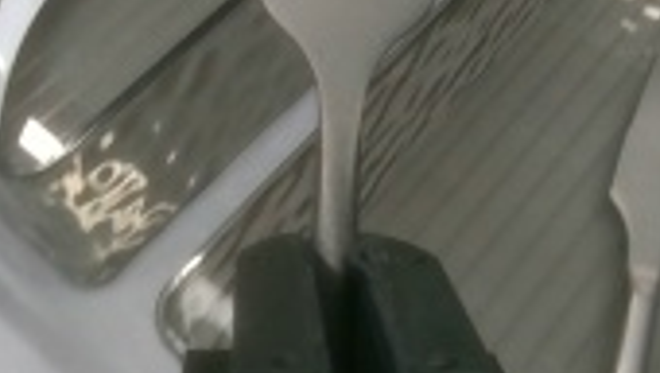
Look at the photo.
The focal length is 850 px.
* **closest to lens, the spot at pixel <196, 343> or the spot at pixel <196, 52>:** the spot at pixel <196, 343>
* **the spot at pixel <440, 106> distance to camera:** 28 centimeters
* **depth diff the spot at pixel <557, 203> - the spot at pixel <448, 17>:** 5 centimeters
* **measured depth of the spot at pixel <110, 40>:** 31 centimeters
